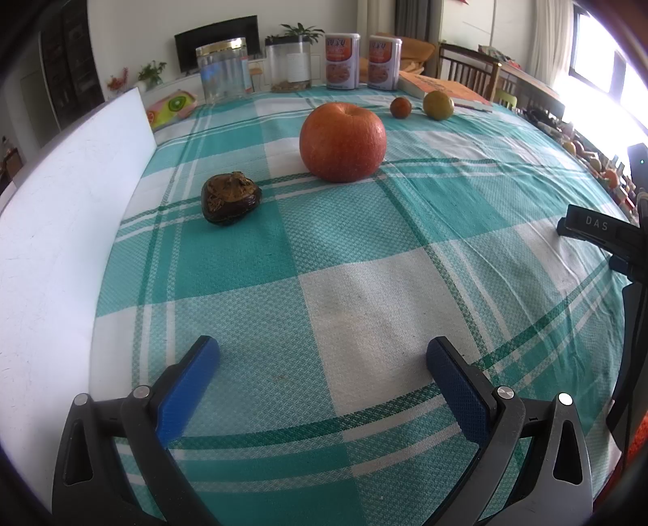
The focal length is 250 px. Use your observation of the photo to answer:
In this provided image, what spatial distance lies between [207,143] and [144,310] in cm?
21.9

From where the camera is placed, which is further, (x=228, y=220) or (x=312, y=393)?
(x=228, y=220)

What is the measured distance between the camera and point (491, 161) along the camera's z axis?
226 millimetres

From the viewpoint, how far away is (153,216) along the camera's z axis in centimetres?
17.1

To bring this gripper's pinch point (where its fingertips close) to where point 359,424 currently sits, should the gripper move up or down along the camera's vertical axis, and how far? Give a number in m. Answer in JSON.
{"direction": "down", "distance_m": 0.031}

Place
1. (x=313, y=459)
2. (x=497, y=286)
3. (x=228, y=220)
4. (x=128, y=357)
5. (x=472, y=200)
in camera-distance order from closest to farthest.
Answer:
(x=313, y=459)
(x=128, y=357)
(x=497, y=286)
(x=228, y=220)
(x=472, y=200)

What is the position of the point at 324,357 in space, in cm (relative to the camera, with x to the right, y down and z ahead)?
(0.2, 4.1, 10.8)

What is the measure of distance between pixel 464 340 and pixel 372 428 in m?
0.06

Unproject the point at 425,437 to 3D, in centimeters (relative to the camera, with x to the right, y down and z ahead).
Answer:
(4.5, 7.3, 8.2)

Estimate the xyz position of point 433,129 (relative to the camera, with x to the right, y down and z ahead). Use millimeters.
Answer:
(149, -183, 270)

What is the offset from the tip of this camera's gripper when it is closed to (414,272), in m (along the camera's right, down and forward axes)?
(0.053, -0.032, 0.003)

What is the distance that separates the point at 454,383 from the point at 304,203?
0.465ft

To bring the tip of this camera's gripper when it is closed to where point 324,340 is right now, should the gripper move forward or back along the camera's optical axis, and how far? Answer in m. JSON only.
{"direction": "back", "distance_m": 0.018}

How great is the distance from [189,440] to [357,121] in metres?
0.21

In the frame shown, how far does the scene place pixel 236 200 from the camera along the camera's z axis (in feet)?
0.49

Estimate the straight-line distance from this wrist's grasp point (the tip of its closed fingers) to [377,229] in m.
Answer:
0.07

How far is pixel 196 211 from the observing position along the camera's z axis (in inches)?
6.77

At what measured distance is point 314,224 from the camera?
0.16 metres

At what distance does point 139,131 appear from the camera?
8.07 inches

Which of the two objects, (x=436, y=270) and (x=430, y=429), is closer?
(x=430, y=429)

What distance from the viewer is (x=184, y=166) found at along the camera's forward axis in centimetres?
21.9

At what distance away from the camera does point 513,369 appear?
0.10 meters

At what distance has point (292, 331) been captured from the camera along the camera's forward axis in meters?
0.12

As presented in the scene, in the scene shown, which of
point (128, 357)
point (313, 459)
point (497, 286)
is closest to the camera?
point (313, 459)

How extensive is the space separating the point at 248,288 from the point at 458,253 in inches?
5.07

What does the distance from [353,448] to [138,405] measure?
82mm

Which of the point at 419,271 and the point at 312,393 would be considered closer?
the point at 312,393
